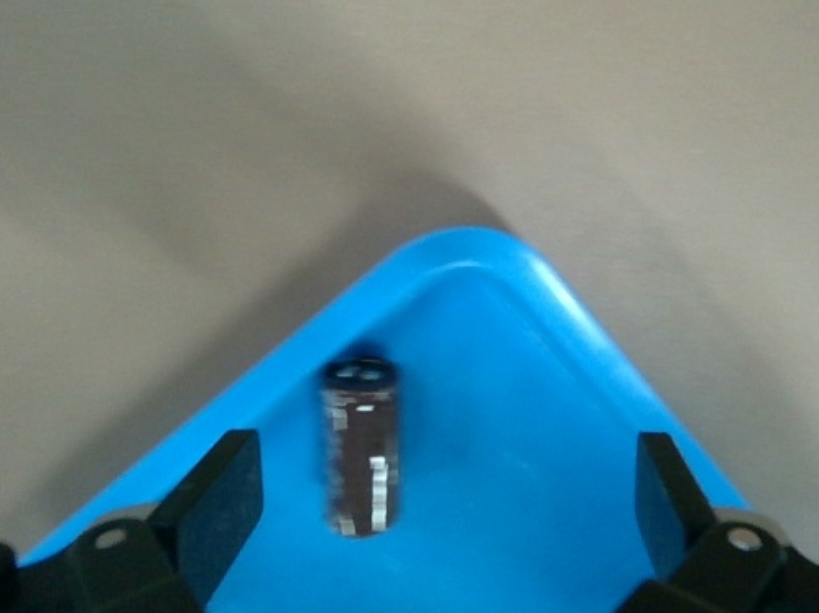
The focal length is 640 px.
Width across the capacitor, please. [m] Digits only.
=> 0.025
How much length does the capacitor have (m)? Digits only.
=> 0.066
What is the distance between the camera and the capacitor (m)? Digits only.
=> 0.226
